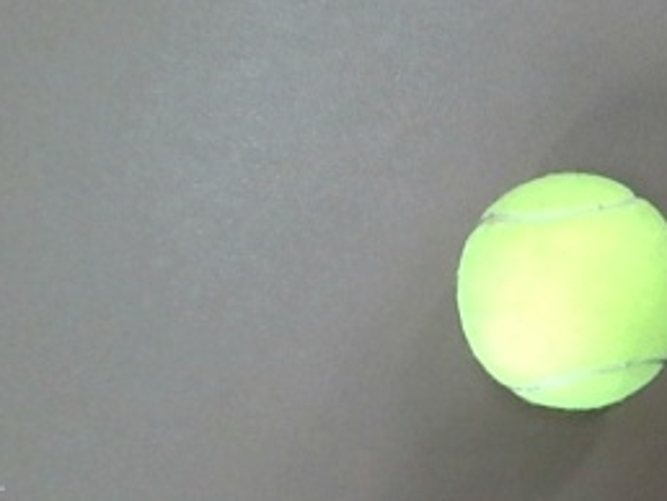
Query: Could you estimate how far the surface at column 179, row 241 is from the camera? Give it in inches.
Result: 12.6
Query: Where along the depth axis is the surface at column 184, row 460, counting from the camera? Give it in inches.
Result: 12.8
Query: The surface at column 433, row 83 is how far from the camera? Give it in inches.
Result: 12.1
